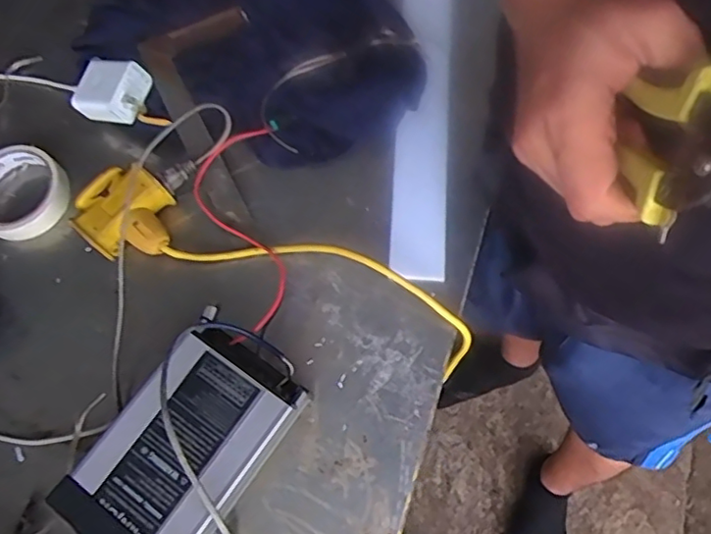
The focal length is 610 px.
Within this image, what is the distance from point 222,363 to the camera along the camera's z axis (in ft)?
1.58

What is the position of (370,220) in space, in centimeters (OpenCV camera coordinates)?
(1.4, -4.5, 58.7)

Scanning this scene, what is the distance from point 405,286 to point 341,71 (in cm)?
23.2

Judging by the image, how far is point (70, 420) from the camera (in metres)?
0.53

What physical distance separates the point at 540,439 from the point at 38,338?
98.2 cm

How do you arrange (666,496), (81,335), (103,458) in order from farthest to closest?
(666,496)
(81,335)
(103,458)

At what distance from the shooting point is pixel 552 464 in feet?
3.32

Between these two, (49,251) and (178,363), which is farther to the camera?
(49,251)

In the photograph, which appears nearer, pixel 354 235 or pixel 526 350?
pixel 354 235

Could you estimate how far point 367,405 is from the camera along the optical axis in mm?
506

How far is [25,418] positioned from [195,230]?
0.734 ft

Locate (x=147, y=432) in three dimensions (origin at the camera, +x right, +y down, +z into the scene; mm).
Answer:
(-159, 126, 466)

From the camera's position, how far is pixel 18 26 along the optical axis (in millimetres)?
713

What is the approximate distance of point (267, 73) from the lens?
0.61 metres

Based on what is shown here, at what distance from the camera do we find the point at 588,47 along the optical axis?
0.831 ft

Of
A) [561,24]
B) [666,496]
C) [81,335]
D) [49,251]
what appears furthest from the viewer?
[666,496]

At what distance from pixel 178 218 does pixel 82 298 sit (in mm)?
117

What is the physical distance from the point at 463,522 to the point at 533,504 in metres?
0.14

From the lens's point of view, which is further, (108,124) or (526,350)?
(526,350)

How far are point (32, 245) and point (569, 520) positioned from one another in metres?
1.05

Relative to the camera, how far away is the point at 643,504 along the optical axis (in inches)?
45.48

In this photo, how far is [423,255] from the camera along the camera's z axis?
0.55m

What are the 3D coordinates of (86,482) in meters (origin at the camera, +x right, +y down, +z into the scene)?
(-0.203, 0.163, 0.462)
